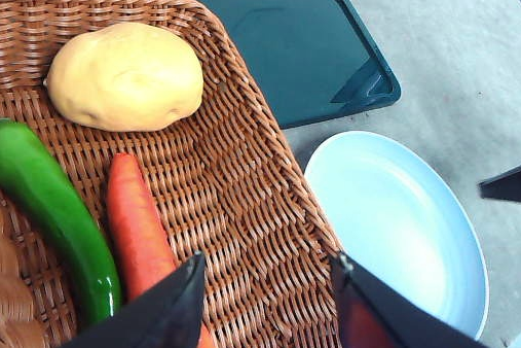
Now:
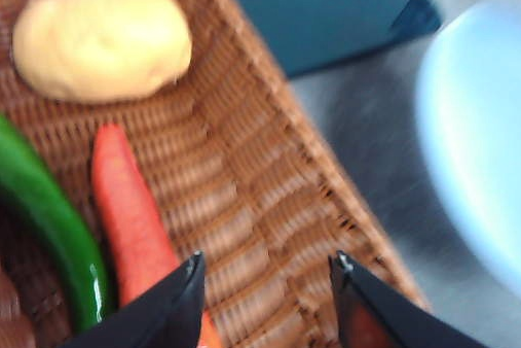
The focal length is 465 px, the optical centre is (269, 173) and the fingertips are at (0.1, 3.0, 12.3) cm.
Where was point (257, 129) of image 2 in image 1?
[254, 168]
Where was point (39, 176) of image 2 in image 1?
[68, 192]
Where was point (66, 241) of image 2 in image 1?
[88, 254]
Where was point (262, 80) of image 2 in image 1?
[264, 126]
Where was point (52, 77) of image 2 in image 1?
[85, 105]
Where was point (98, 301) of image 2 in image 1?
[111, 311]
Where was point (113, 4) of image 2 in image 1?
[144, 46]
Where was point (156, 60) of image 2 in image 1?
[175, 99]
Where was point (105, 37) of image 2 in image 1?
[135, 75]
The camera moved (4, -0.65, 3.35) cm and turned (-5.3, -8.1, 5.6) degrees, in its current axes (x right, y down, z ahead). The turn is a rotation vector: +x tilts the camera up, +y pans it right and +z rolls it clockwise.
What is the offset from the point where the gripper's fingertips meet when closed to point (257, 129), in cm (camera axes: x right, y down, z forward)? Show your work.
Same point in image 1: (254, 168)
Lens distortion: small
Without the rotation = (254, 168) rotated by (5.3, 8.1, -5.6) degrees = (317, 123)
Shift in x = 317 − 257 = 60 px
Pixels from centre = 317 − 269 = 48 px
Depth = (focal length × move right − pixels from centre × move ahead) / shift = (465 × 4 − 48 × 3.35) / 60 = (1860 − 160.8) / 60 = 1699.2 / 60 = 28.3 cm
Right of the camera = (x − centre x) × depth / focal length = (257 − 269) × 28.3 / 465 = -0.7 cm
Down from the camera = (y − centre y) × depth / focal length = (129 − 173) × 28.3 / 465 = -2.7 cm
From the fingertips = (right, down, depth) − fingertips = (-0.7, -2.7, 28.3) − (0.1, 3.0, 12.3) = (-0.8, -5.7, 16.0) cm
Would the fingertips close on that exact spot? no
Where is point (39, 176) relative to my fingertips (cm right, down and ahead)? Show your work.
Same point in image 1: (68, 192)
Lens distortion: small
Without the rotation = (68, 192) rotated by (5.3, 8.1, -5.6) degrees = (143, 165)
Shift in x = 143 − 39 = 104 px
Pixels from centre = 143 − 269 = -126 px
Depth = (focal length × move right − pixels from centre × move ahead) / shift = (465 × 4 − (-126) × 3.35) / 104 = (1860 − (-422.1)) / 104 = 2282.1 / 104 = 21.9 cm
Right of the camera = (x − centre x) × depth / focal length = (39 − 269) × 21.9 / 465 = -10.8 cm
Down from the camera = (y − centre y) × depth / focal length = (176 − 173) × 21.9 / 465 = 0.1 cm
From the fingertips = (right, down, depth) − fingertips = (-10.8, 0.1, 21.9) − (0.1, 3.0, 12.3) = (-10.9, -2.9, 9.6) cm
Would the fingertips close on that exact spot? no
